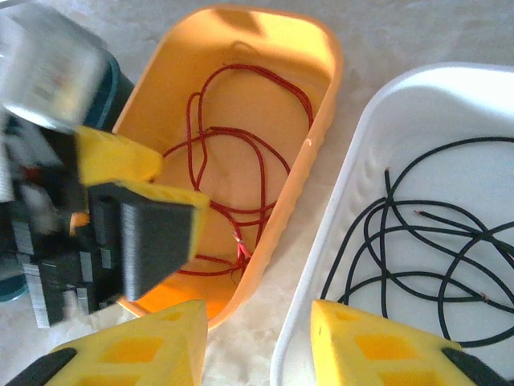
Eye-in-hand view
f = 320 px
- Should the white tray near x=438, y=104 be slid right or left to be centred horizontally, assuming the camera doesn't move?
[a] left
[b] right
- a
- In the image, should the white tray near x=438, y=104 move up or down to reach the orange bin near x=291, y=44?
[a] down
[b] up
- b
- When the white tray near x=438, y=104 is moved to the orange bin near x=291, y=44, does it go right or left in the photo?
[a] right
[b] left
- b
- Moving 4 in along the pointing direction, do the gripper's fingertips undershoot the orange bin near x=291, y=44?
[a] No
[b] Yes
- b
